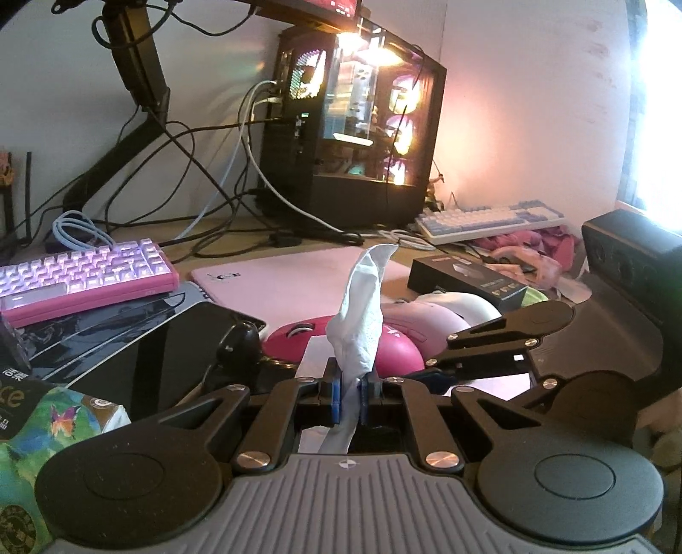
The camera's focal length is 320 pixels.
Query: Estimate the camera's range to the spot at (223, 391).
Result: About 8.8cm.
Query: Guess how far the spot at (494, 306) is from the lens.
Result: About 31.4cm.
Query: Length of the straight line joining the spot at (107, 425) and the spot at (481, 448)?
Result: About 12.0cm.
Query: Can you tell how far the spot at (212, 330) is from the camera?
Result: About 22.5cm.
Query: Does the spot at (481, 448) lie beyond 3cm of the camera?
Result: Yep.
Query: In this picture, how far from the camera is the spot at (107, 425)?
Result: About 8.1cm.
Query: Under 26cm from the camera, the spot at (617, 363)?
Result: Yep.
Query: Find the distance between the spot at (100, 285) and the camera.
Result: About 22.6cm.
